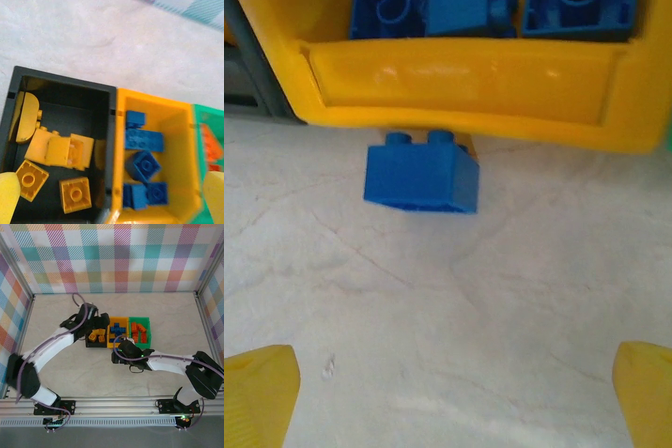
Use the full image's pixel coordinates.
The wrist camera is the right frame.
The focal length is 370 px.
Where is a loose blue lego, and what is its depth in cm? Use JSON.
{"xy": [421, 176], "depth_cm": 11.8}
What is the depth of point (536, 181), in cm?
13.6
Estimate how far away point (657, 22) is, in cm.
7.7
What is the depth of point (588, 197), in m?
0.129
